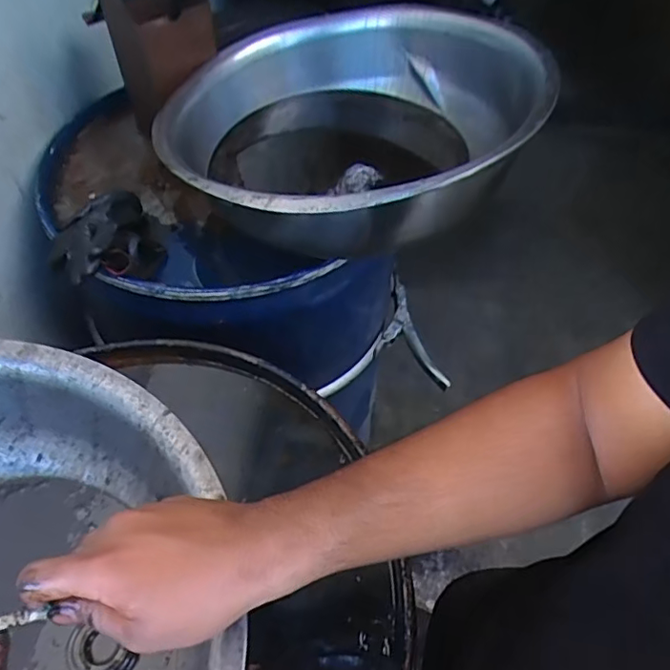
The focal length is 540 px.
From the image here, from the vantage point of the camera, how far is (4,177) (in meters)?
0.841

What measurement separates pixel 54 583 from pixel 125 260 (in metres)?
0.477

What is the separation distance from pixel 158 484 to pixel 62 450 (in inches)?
4.86

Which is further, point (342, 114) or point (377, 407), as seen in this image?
point (377, 407)

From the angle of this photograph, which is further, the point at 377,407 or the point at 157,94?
the point at 377,407

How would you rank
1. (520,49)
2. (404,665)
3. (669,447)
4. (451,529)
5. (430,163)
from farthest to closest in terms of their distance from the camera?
1. (430,163)
2. (520,49)
3. (404,665)
4. (451,529)
5. (669,447)

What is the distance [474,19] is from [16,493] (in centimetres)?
84.1

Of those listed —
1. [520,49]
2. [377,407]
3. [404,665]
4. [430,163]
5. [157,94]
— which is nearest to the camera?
[404,665]

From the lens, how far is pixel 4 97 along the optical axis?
83.1 cm

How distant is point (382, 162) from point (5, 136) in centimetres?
63.8

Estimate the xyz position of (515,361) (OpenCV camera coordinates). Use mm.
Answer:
(566, 82, 1694)

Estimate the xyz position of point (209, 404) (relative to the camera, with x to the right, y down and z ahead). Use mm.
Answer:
(-149, 82, 643)

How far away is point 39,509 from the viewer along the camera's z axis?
0.552m

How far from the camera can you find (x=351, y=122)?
97.1 centimetres

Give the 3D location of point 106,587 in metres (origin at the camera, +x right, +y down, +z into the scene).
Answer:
(-0.123, 0.136, 0.292)

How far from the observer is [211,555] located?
30.4cm

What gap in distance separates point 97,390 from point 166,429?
8.0 cm

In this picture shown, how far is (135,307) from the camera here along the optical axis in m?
0.734

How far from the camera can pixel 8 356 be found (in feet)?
1.644

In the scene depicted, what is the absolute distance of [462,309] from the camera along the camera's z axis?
5.499ft

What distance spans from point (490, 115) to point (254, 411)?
57.5 cm

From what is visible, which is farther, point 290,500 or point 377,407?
point 377,407

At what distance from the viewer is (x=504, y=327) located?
169.4 cm
